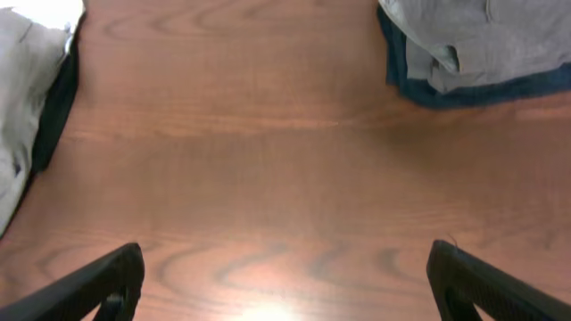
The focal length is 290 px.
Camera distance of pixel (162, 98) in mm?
about 529 mm
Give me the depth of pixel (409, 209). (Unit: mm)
about 406 mm
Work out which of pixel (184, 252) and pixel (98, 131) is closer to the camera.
pixel (184, 252)
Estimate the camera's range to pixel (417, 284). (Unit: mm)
about 377 mm
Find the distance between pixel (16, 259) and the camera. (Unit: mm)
about 484 mm
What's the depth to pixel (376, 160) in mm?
about 433 mm
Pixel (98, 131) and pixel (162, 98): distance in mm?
about 135 mm
